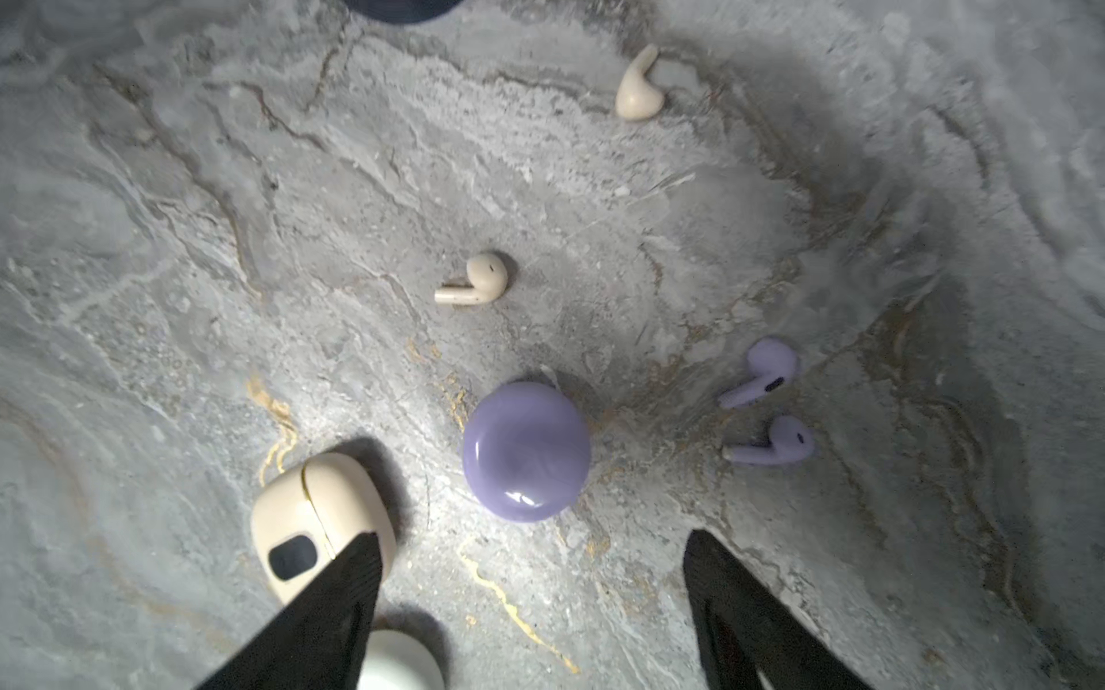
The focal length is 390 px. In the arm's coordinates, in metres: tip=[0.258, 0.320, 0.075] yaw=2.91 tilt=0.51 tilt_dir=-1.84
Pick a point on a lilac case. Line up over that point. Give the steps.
Lilac case: at (526, 451)
Where the gripper would land: (534, 488)
Gap right in the picture: about -0.003 m
Gap up in the picture: about 0.014 m
Picture right, in the arm's axes = (cos(yaw), sin(yaw)) = (cos(2.91), sin(2.91)) = (-0.973, 0.230)
Picture up, in the arm's axes = (-sin(yaw), cos(yaw)) = (-0.230, -0.973)
Move = gap right * picture right + gap up * picture up = -0.003 * (-0.973, 0.230) + 0.014 * (-0.230, -0.973) = (0.000, -0.014) m
Goal = tip + move = (0.258, 0.320) + (0.000, -0.014) = (0.258, 0.306) m
Distance to move = sqrt(0.000^2 + (-0.014)^2) = 0.014 m
Lined up already (within 0.02 m)? 0.014 < 0.02, so yes
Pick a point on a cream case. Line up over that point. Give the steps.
Cream case: at (310, 513)
Where the gripper would land: (534, 488)
Gap right in the picture: about -0.082 m
Gap up in the picture: about -0.007 m
Picture right, in the arm's axes = (cos(yaw), sin(yaw)) = (cos(2.91), sin(2.91)) = (-0.973, 0.230)
Picture up, in the arm's axes = (-sin(yaw), cos(yaw)) = (-0.230, -0.973)
Move = gap right * picture right + gap up * picture up = -0.082 * (-0.973, 0.230) + (-0.007) * (-0.230, -0.973) = (0.081, -0.012) m
Goal = tip + move = (0.258, 0.320) + (0.081, -0.012) = (0.339, 0.308) m
Distance to move = sqrt(0.081^2 + (-0.012)^2) = 0.082 m
Lined up already (within 0.02 m)? 0.082 >= 0.02, so no
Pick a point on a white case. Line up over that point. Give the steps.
White case: at (400, 660)
Where the gripper would land: (534, 488)
Gap right in the picture: about -0.050 m
Gap up in the picture: about -0.062 m
Picture right, in the arm's axes = (cos(yaw), sin(yaw)) = (cos(2.91), sin(2.91)) = (-0.973, 0.230)
Picture up, in the arm's axes = (-sin(yaw), cos(yaw)) = (-0.230, -0.973)
Move = gap right * picture right + gap up * picture up = -0.050 * (-0.973, 0.230) + (-0.062) * (-0.230, -0.973) = (0.063, 0.049) m
Goal = tip + move = (0.258, 0.320) + (0.063, 0.049) = (0.321, 0.369) m
Distance to move = sqrt(0.063^2 + 0.049^2) = 0.080 m
Lined up already (within 0.02 m)? 0.080 >= 0.02, so no
